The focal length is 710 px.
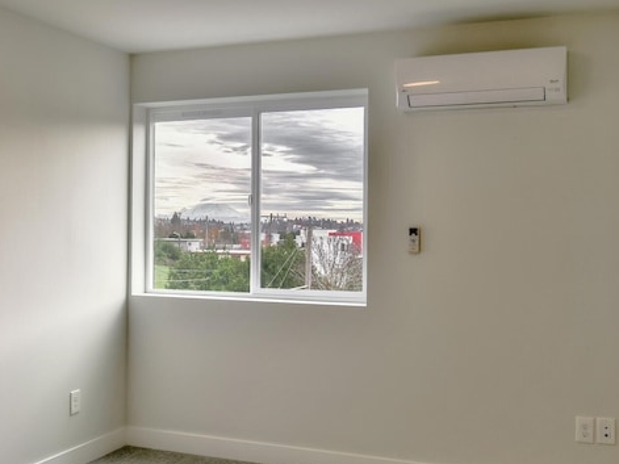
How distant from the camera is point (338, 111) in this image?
3.85 metres

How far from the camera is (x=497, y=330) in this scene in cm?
342

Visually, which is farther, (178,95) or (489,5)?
(178,95)

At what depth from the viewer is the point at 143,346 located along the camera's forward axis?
4050 millimetres

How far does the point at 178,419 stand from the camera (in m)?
3.96

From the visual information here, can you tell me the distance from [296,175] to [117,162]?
3.40 ft

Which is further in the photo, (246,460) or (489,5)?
(246,460)

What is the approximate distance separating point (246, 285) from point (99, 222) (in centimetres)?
89

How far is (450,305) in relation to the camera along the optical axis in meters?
3.48

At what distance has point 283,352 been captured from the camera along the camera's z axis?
3770mm

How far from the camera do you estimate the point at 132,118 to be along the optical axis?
13.5ft

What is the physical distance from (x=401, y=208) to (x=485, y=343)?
770 millimetres

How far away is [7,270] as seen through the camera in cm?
320

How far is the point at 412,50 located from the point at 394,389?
169 cm

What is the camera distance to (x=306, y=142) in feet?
12.8

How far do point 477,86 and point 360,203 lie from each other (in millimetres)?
867

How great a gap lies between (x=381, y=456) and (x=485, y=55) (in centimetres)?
201

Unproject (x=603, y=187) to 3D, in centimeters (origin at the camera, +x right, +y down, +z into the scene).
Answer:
(133, -20, 328)

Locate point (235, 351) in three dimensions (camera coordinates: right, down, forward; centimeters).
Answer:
(-40, 66, 386)

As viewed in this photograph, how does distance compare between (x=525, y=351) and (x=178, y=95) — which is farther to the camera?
(x=178, y=95)

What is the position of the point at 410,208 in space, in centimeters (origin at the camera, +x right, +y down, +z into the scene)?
(50, -12, 355)
